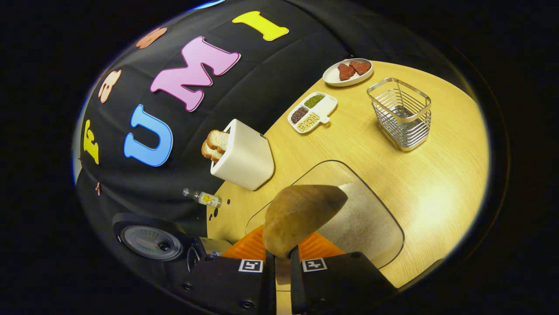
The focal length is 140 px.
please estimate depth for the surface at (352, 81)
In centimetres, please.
~30.2 centimetres
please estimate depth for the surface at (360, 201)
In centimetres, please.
~20.6 centimetres
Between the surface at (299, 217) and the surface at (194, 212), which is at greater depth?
the surface at (194, 212)
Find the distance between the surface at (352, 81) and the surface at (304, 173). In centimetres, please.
~33.6 centimetres
